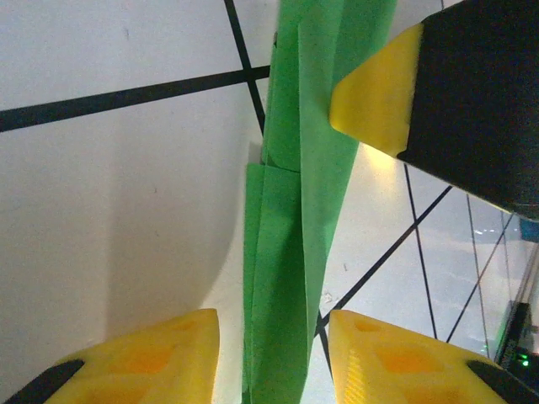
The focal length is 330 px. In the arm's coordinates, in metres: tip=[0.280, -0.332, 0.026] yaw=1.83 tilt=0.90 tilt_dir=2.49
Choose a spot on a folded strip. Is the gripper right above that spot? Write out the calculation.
Folded strip: pixel (291, 252)
Going straight down, the gripper lands at: (234, 313)
Gap right in the image ≈ 0.022 m
Gap up in the image ≈ 0.018 m
Image right, in the arm's axes = (cos(yaw), sin(yaw)) = (cos(1.83), sin(1.83)) = (-0.256, 0.967)
Image up, in the arm's axes = (-sin(yaw), cos(yaw)) = (-0.967, -0.256)
Move = gap right · image right + gap up · image up = 0.022 · (-0.256, 0.967) + 0.018 · (-0.967, -0.256) = (-0.023, 0.017) m
Goal = tip + move = (0.280, -0.332) + (-0.023, 0.017) = (0.257, -0.315) m
Length of the move = √((-0.023)² + 0.017²) = 0.029 m
Lined up (within 0.02 m)? 0.029 ≥ 0.02, so no
